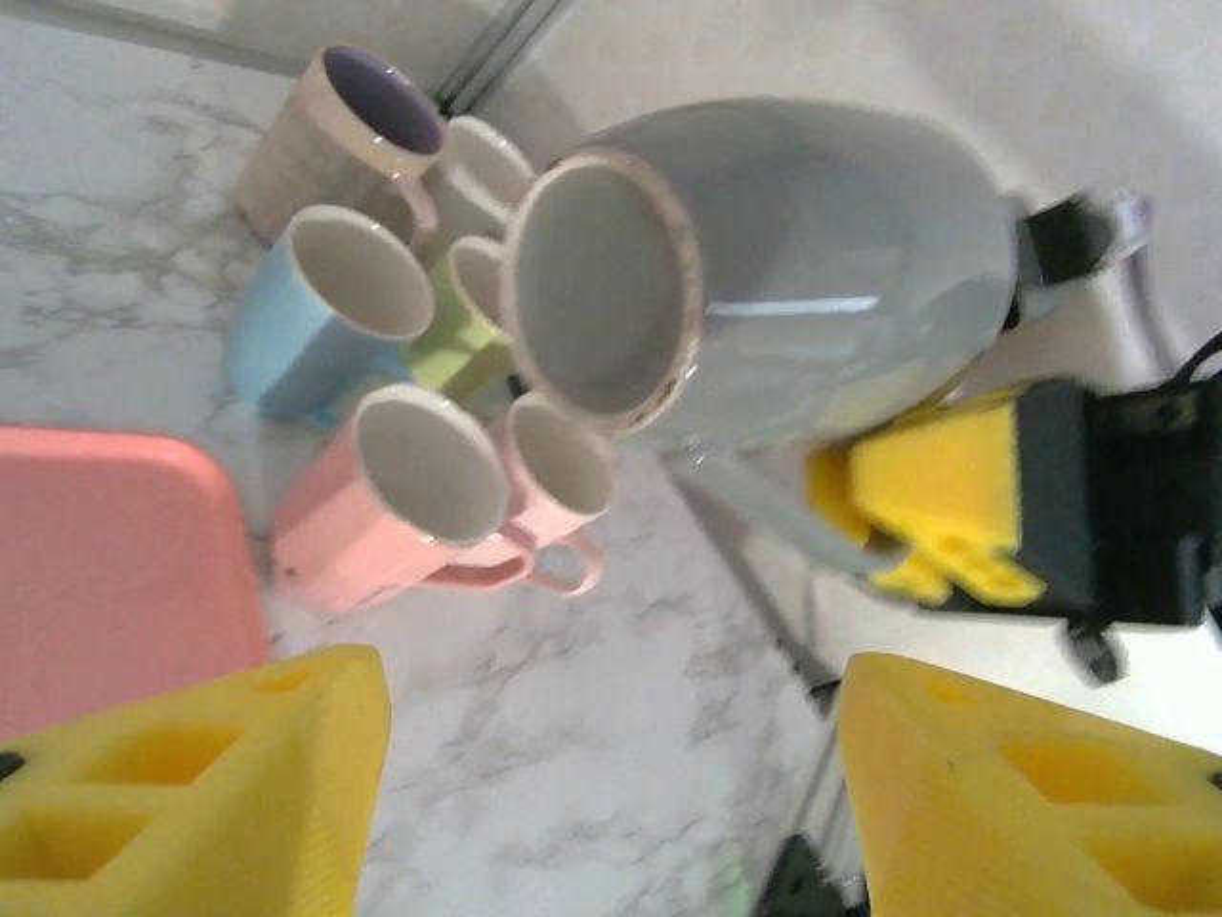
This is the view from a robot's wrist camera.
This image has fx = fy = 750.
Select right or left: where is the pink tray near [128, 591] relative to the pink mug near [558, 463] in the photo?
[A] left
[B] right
A
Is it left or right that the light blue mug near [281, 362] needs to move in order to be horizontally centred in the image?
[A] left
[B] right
B
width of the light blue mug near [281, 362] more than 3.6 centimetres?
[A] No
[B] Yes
B
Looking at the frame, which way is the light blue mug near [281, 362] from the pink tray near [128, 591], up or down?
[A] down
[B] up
B
